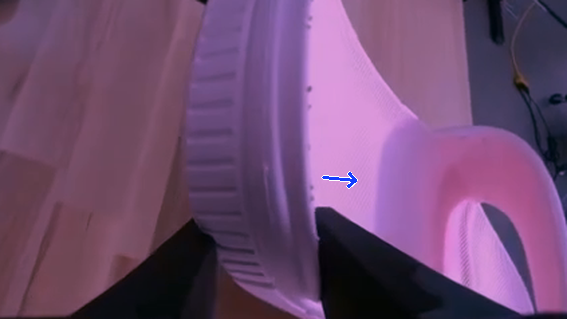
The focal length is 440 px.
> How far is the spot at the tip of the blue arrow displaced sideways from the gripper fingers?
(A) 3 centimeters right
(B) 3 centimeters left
A
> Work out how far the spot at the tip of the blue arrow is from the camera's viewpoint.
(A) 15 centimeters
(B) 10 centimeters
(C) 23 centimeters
A
